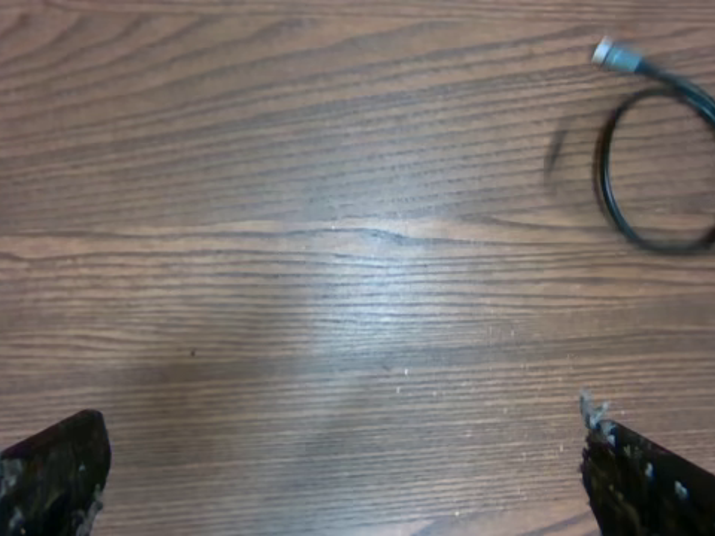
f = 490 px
Compute the depth of pixel (225, 143) in camera coordinates. Tell me briefly.
Answer:
Roughly 26.4 centimetres.
Compute the depth of pixel (453, 177) in camera coordinates. Tell me briefly.
Answer:
Roughly 27.8 centimetres.
Compute the depth of pixel (674, 218) in camera coordinates. Tell me briefly.
Answer:
Roughly 29.3 centimetres.
Compute the depth of pixel (242, 423) in camera coordinates. Tell me briefly.
Answer:
Roughly 24.9 centimetres.
Compute the depth of pixel (566, 450) in camera coordinates. Tell me briefly.
Answer:
Roughly 26.8 centimetres.
Compute the depth of pixel (61, 63) in camera coordinates. Tell me briefly.
Answer:
Roughly 25.7 centimetres.
What's the spatial distance between pixel (453, 177) and pixel (674, 218)? Tell me briefly.
Answer:
About 14.0 centimetres.
